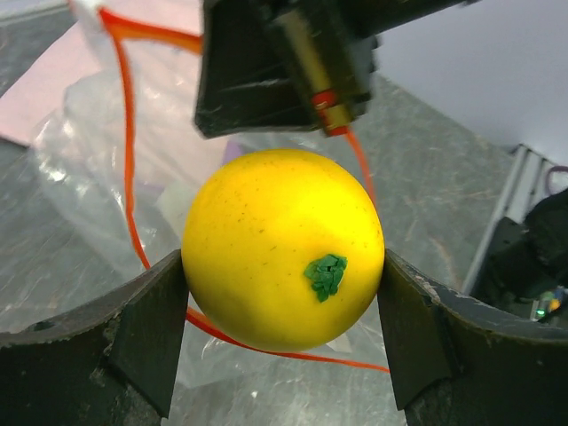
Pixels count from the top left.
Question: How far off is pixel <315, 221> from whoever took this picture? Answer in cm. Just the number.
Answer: 11.1

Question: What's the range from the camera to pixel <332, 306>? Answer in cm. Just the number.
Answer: 11.3

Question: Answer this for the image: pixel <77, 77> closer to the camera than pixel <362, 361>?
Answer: No.

